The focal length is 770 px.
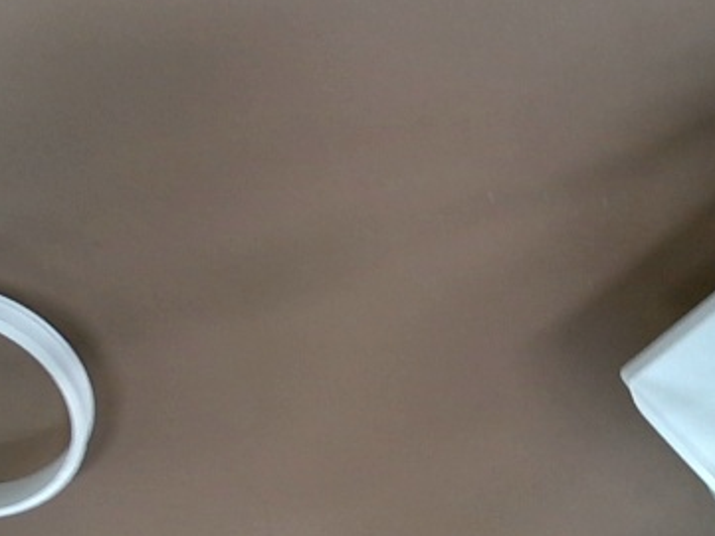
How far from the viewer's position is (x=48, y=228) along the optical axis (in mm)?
413

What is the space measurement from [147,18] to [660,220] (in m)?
0.30

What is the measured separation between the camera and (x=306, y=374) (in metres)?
0.47

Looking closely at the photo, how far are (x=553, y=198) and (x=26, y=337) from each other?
0.31m

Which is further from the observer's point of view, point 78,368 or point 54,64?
point 78,368

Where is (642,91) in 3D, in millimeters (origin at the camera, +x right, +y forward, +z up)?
(147, 416, 90)

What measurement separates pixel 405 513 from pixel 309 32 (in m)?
0.33

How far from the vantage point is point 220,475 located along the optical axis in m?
0.50

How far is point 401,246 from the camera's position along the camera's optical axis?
1.444 ft

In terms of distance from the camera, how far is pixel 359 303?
1.488 feet

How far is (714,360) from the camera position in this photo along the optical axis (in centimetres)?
41.4

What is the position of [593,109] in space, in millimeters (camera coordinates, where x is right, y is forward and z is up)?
(122, 417, 82)

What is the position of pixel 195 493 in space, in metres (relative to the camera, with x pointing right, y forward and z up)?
(-0.110, 0.505, -0.153)

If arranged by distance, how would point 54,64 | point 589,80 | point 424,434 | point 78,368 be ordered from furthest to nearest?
point 424,434 → point 78,368 → point 589,80 → point 54,64

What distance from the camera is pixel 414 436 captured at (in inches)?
19.71

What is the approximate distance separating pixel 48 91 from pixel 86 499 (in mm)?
273

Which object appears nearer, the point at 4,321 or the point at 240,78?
the point at 240,78

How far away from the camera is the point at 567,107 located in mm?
416

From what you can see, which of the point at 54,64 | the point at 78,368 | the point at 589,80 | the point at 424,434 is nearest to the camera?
the point at 54,64

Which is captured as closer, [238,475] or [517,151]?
[517,151]

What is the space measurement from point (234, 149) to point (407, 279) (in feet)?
0.41

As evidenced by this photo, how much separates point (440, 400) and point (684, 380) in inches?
5.64

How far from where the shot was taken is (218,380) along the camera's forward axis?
1.533 ft
